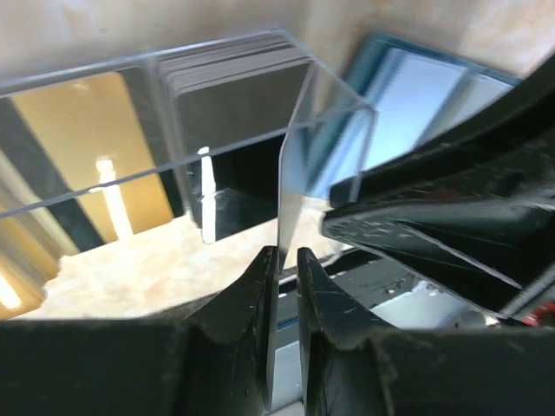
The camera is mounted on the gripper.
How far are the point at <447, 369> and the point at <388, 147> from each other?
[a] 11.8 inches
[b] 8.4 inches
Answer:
[b]
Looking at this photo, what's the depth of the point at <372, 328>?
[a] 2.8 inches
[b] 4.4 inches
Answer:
[a]
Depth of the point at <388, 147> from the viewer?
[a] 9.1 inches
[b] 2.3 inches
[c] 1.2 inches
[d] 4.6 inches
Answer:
[a]
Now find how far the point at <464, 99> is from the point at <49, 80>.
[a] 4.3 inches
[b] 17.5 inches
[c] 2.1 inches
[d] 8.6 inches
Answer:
[d]
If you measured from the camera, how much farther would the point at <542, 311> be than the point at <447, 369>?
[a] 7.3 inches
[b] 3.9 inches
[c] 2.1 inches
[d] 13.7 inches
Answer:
[b]
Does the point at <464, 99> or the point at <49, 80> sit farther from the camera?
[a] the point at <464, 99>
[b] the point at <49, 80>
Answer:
[a]
